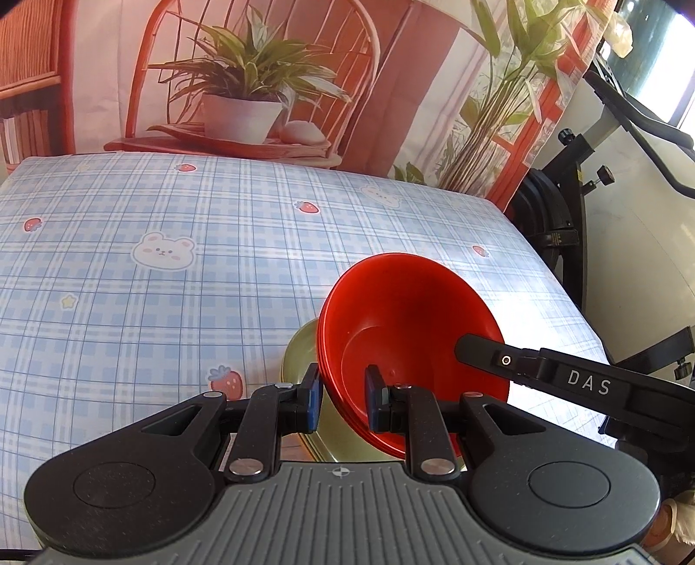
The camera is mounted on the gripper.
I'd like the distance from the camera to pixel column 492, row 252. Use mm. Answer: Approximately 451 millimetres.
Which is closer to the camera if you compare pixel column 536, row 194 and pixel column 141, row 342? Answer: Pixel column 141, row 342.
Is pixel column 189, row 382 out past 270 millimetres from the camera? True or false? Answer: False.
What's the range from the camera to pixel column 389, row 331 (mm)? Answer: Approximately 206 millimetres.
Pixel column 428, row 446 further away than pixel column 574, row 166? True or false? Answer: False.
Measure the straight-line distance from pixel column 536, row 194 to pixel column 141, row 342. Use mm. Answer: Approximately 916 millimetres.
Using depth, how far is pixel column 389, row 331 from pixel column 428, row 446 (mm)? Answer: Approximately 141 millimetres.
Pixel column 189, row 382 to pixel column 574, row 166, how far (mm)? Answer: Approximately 905 millimetres.
